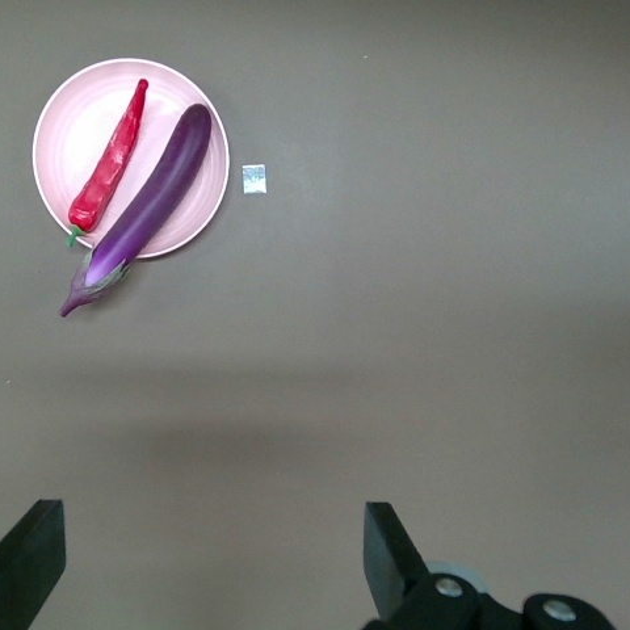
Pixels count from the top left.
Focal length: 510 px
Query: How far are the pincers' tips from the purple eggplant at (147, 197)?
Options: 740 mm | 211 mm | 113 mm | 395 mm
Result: 395 mm
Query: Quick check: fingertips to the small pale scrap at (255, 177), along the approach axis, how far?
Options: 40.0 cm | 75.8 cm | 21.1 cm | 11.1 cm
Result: 40.0 cm
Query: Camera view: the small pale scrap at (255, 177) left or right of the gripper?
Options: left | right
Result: right
